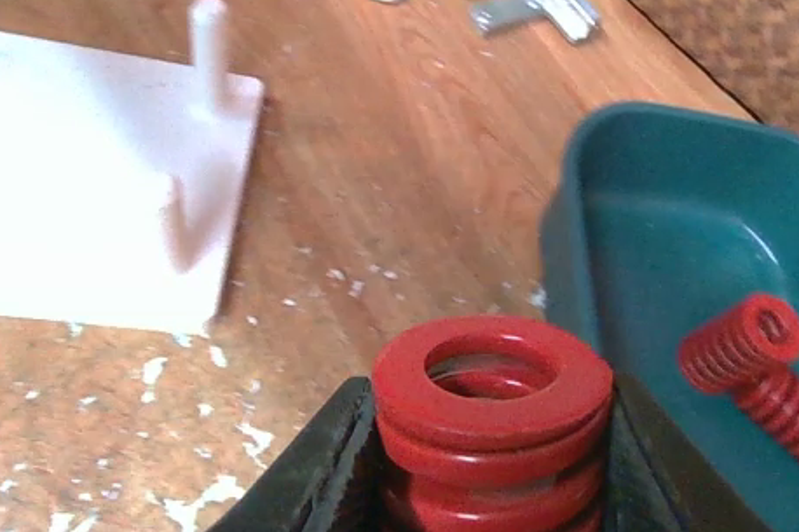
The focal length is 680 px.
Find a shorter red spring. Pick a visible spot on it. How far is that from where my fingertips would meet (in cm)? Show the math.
Where the fingertips would meet: at (494, 406), depth: about 9.6 cm
Shorter red spring: at (756, 337), depth: about 27.4 cm
Ahead = object depth - fingertip depth = 27.4 - 9.6 = 17.8 cm
Right of the fingertips: about 10.8 cm
Down from the fingertips: about 3.4 cm
Straight-line distance = sqrt(ahead^2 + right^2 + down^2) = sqrt(17.8^2 + 10.8^2 + 3.4^2) = 21.1 cm
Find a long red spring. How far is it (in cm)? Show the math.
Position in the image: (464, 412)
Opposite edges: (388, 455), (606, 455)
Apparent size = 606 - 388 = 218 px
Actual size: about 2.5 cm
Distance from the camera = focal length * actual size / apparent size = 680 * 2.5 / 218 = 7.8 cm
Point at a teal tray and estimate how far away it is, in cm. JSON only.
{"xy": [681, 211], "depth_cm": 36.5}
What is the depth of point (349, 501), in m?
0.07
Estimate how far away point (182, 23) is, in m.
0.34
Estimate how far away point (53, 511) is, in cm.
21.5
